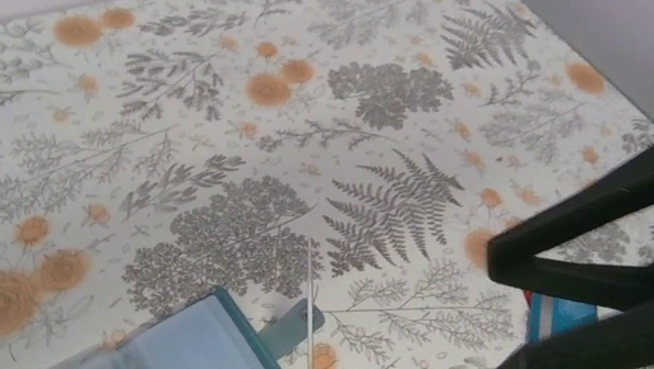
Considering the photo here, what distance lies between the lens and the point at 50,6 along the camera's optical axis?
1.648 ft

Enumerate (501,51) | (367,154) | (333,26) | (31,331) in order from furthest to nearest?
1. (501,51)
2. (333,26)
3. (367,154)
4. (31,331)

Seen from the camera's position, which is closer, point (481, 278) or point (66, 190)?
point (66, 190)

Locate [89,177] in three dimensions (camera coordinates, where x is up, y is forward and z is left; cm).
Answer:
(0.5, 41.1, 18.0)

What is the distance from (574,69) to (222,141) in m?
0.42

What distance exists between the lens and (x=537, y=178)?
523 mm

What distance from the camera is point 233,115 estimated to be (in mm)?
482

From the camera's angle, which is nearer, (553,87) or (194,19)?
(194,19)

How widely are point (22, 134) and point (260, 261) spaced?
0.21 m

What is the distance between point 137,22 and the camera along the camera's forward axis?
1.712 feet

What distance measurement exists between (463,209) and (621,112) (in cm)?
26.0

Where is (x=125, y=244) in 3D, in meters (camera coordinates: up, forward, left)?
(-0.043, 0.385, 0.144)

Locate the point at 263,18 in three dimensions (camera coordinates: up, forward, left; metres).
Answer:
(0.167, 0.566, 0.065)

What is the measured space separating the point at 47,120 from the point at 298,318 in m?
0.25

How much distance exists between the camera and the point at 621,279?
0.18 metres

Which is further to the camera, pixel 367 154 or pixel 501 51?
pixel 501 51

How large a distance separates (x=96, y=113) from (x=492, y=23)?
17.76 inches

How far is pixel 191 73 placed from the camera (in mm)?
499

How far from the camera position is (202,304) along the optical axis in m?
0.36

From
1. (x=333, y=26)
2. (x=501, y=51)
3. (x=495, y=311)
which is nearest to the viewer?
(x=495, y=311)

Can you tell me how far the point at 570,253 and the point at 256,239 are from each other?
0.887 ft

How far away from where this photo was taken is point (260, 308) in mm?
382

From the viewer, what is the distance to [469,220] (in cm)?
47.4
